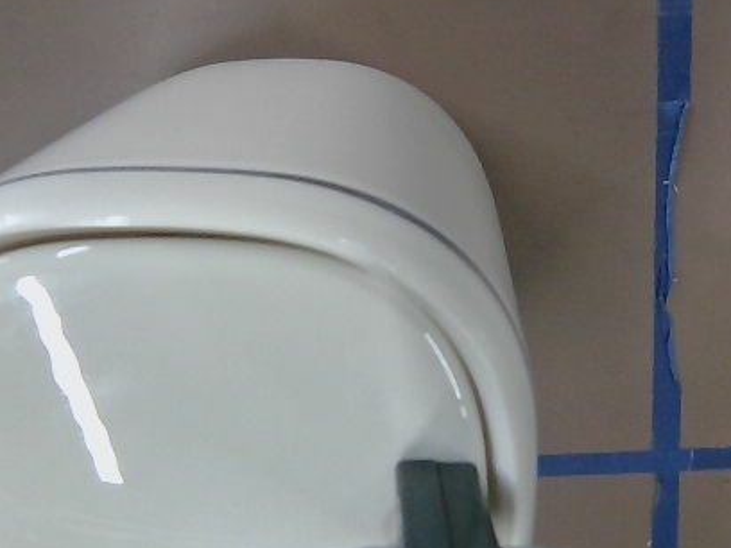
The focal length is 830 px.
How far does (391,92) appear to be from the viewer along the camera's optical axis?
0.763 feet

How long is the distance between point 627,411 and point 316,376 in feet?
0.628

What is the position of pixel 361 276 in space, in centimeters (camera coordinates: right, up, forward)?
(-0.1, 0.0, 13.5)

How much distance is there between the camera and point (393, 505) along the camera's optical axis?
0.518 ft

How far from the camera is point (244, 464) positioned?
156mm

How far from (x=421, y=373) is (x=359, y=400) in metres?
0.012

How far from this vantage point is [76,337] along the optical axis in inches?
5.70

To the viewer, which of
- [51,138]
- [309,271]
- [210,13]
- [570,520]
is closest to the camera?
[309,271]

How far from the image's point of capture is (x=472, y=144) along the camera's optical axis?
0.261 m

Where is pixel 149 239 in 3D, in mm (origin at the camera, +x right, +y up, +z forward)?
(-35, 6, 136)

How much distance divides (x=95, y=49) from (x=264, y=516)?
166 millimetres

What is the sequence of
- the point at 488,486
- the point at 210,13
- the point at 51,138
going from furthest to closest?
the point at 51,138 > the point at 210,13 > the point at 488,486

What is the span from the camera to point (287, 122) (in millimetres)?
176

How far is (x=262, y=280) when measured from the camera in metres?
0.136

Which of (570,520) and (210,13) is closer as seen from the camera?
(210,13)

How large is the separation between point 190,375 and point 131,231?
2.8 centimetres

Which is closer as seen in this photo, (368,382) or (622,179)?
(368,382)

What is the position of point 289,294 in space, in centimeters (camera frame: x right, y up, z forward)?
(-1.3, -0.3, 13.7)

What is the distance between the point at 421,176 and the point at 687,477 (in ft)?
0.669

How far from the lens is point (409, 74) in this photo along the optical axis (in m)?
0.254

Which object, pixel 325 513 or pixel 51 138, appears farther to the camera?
pixel 51 138

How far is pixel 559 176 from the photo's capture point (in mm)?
264

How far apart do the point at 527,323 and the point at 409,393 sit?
0.153 metres
